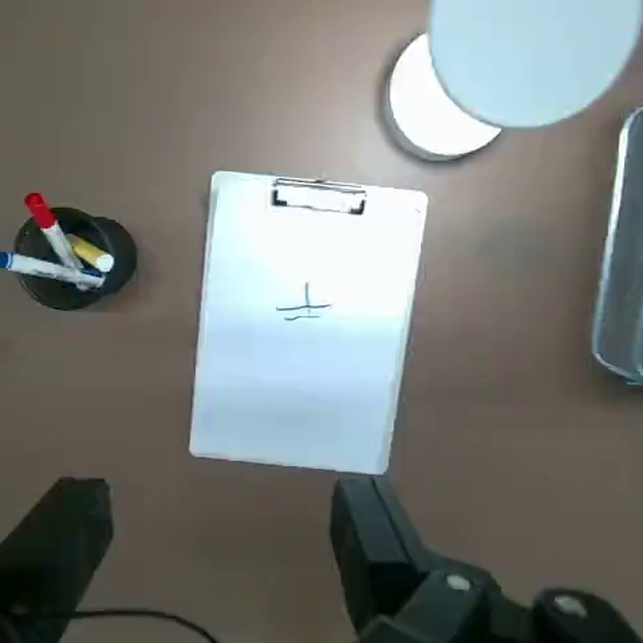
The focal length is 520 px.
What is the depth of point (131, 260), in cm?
52.0
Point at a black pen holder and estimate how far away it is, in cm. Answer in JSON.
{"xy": [110, 273], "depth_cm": 44.9}
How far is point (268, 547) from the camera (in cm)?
59.6
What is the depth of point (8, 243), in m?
0.55
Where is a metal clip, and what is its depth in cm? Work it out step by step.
Position in the image: (320, 196)
Opposite edges: (272, 190), (364, 200)
Size in the image = √((364 − 272)² + (200 − 190)²) = 93 px
Physical size ≈ 9.4 cm
Depth = focal length × physical size ÷ size in the image = 520 × 9.4 ÷ 93 = 52.6 cm
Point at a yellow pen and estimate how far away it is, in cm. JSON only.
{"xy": [90, 253], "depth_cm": 46.3}
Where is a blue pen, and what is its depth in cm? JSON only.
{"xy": [47, 271], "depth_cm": 46.1}
